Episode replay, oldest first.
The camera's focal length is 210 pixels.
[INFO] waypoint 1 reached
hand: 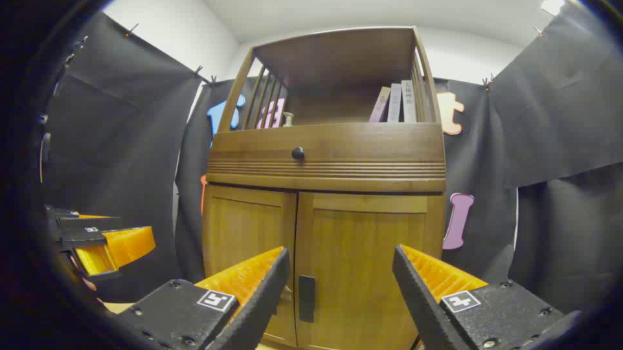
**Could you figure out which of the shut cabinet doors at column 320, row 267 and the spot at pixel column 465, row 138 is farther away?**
spot at pixel column 465, row 138

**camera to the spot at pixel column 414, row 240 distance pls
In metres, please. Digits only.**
0.310

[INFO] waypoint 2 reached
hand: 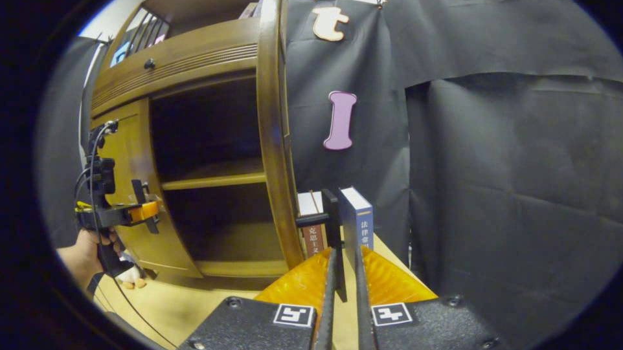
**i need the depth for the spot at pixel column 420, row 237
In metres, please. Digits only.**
0.943

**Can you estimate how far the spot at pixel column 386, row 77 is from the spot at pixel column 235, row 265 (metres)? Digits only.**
1.178

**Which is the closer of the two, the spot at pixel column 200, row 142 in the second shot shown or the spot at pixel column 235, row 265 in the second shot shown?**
spot at pixel column 235, row 265 in the second shot shown

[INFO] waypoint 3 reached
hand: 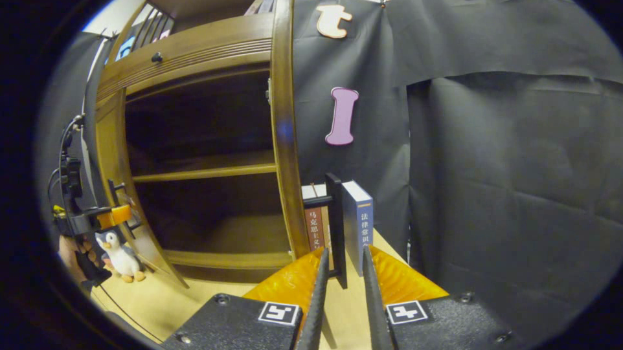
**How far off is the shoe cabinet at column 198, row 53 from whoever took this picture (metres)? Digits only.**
0.300

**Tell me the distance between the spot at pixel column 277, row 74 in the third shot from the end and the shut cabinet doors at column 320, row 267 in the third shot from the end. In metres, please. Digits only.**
0.830

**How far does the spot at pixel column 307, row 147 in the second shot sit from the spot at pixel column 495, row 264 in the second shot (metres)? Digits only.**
1.018

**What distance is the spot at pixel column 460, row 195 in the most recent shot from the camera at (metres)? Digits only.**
0.596

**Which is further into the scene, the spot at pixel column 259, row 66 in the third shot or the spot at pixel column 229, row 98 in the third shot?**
spot at pixel column 229, row 98 in the third shot

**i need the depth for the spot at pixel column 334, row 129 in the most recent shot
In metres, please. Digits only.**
1.032

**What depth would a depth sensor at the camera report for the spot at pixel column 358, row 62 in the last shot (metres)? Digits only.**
0.922

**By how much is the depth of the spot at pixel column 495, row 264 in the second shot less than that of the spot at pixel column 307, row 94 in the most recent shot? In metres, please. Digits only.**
0.535

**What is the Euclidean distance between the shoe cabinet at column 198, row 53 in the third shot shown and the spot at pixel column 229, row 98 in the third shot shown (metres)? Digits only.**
0.308

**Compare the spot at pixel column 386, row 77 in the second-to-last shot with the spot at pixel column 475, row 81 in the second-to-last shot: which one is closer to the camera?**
spot at pixel column 475, row 81 in the second-to-last shot

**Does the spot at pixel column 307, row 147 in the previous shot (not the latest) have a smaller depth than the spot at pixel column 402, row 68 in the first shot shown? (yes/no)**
No

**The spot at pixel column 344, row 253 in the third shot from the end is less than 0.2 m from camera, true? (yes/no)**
No

